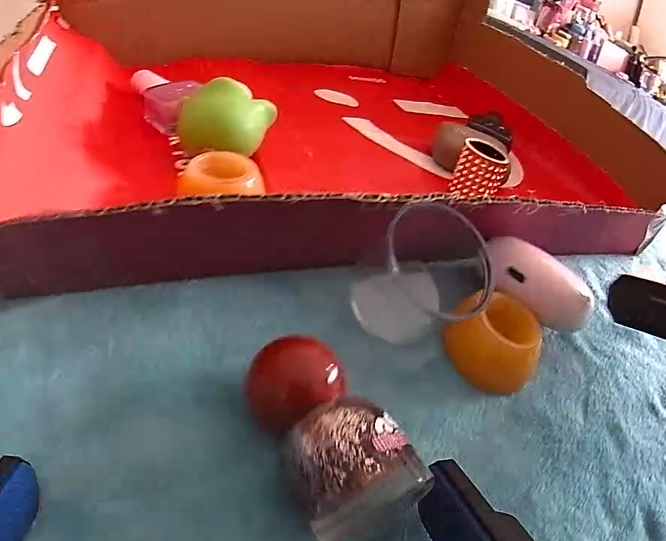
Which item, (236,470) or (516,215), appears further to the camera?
(516,215)

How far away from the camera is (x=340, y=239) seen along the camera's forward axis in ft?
0.52

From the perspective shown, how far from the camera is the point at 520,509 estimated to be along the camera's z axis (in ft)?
0.39

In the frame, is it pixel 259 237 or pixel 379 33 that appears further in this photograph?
pixel 379 33

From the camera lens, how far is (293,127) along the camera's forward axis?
25.9 cm

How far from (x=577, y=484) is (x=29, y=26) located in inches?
12.52

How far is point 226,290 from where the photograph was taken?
155 millimetres

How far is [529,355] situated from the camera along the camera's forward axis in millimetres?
146

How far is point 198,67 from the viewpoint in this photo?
0.32m

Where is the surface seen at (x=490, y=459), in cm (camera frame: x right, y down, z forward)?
(5.1, 5.5, 12.9)

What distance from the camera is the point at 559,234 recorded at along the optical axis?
0.671ft

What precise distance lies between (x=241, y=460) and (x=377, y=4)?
0.37 m

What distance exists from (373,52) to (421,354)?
12.49 inches

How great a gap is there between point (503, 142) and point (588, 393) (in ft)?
0.58

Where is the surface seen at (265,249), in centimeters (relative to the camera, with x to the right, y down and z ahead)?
(-2.2, -0.7, 15.1)

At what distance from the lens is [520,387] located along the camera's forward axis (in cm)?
15.1

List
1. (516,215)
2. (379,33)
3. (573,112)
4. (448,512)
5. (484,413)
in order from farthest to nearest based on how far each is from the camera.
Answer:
1. (379,33)
2. (573,112)
3. (516,215)
4. (484,413)
5. (448,512)

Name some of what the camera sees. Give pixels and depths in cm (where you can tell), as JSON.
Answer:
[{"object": "shallow red-lined cardboard tray", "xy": [304, 235], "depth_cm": 14.9}, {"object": "round red cap", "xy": [294, 383], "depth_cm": 10.7}, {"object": "amber resin ring", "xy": [490, 350]}]
